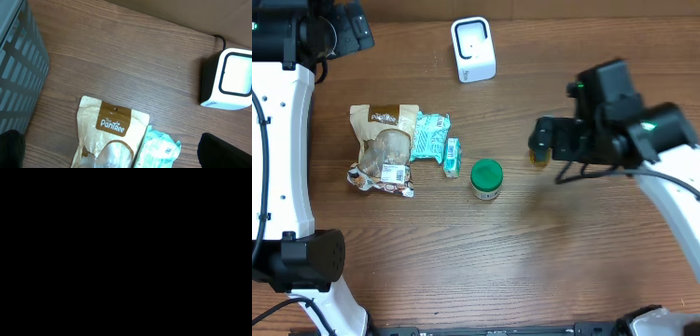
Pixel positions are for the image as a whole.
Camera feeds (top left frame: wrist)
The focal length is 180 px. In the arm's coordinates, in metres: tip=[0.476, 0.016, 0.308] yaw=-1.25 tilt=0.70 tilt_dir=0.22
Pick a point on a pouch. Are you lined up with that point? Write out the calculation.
Pouch: at (112, 126)
Spot straight below the gripper: (97, 126)
Offset right in the picture ≈ 0.031 m
Offset up in the picture ≈ -0.001 m
Picture right, in the arm's axes = (cos(yaw), sin(yaw)) = (cos(-1.25), sin(-1.25)) = (0.315, -0.949)
Picture up, in the arm's axes = (-sin(yaw), cos(yaw)) = (0.949, 0.315)
Move = offset right × picture right + offset up × picture up = 0.031 × (0.315, -0.949) + (-0.001) × (0.949, 0.315) = (0.009, -0.030) m
New position = tip + move = (0.476, 0.016) + (0.009, -0.030) = (0.485, -0.014) m
Length of the move = √(0.009² + (-0.030)²) = 0.031 m
Lined up (within 0.02 m)? 0.031 ≥ 0.02, so no
